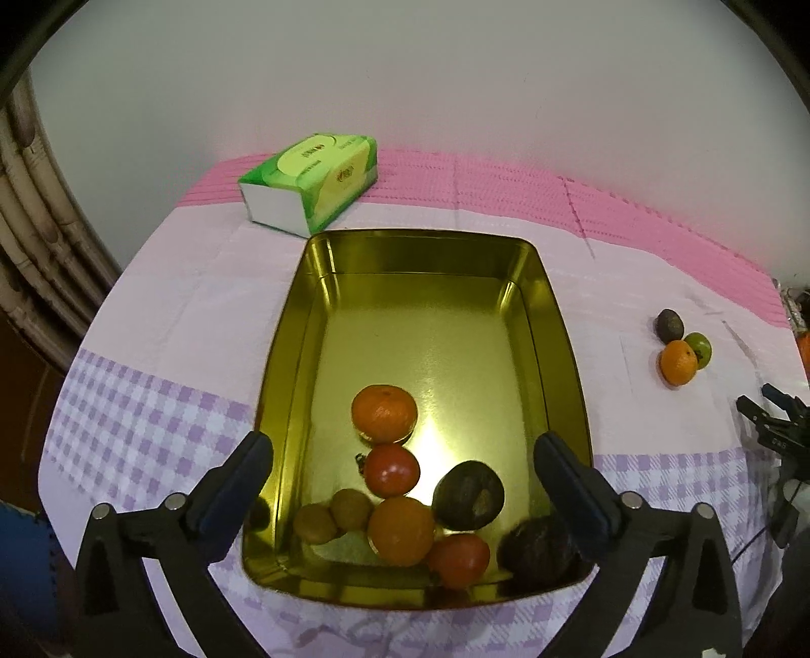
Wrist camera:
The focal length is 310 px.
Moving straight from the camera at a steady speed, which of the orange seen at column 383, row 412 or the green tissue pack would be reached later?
the green tissue pack
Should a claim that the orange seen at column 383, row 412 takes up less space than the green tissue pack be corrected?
no
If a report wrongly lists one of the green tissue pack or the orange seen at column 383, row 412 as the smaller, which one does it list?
the green tissue pack
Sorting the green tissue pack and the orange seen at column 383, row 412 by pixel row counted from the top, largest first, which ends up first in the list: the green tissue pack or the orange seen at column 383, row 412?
the orange
